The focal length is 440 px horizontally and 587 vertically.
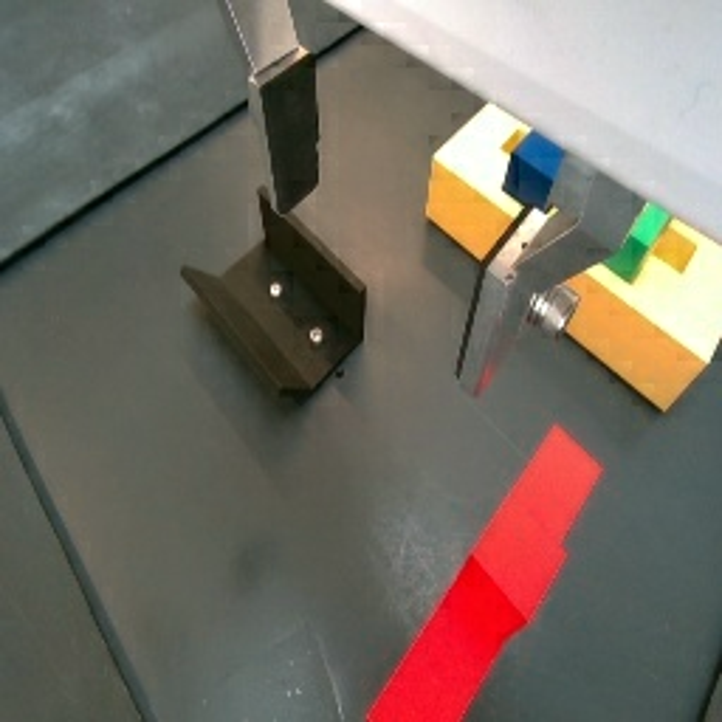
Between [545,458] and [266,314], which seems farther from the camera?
[266,314]

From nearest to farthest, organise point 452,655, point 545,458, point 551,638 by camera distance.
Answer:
1. point 452,655
2. point 545,458
3. point 551,638

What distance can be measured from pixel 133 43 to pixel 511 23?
0.622m

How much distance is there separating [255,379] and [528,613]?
231 millimetres

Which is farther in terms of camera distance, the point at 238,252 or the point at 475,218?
the point at 238,252

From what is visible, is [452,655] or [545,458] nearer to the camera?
[452,655]

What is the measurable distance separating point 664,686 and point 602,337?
176 millimetres

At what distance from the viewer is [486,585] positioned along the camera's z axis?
191mm

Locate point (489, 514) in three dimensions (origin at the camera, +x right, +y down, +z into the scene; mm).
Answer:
(93, 79, 299)

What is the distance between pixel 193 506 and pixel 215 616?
0.058 metres

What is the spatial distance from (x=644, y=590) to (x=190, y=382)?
0.334m

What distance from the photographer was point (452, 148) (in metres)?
0.378

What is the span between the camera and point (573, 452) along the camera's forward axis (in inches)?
9.65

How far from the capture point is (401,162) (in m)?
0.453

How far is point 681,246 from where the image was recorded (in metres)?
0.338

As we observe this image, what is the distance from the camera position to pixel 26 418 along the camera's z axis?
32.7 cm

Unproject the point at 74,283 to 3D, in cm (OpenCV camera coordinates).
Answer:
(-24.4, -5.1, 38.3)

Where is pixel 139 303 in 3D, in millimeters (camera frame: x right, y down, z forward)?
(-182, -37, 374)

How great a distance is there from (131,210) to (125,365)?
0.137 m

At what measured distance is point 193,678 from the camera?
0.844 feet

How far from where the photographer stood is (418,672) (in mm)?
200

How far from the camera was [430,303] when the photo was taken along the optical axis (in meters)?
0.376

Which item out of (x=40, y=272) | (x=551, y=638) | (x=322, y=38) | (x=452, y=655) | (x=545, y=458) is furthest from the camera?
(x=322, y=38)
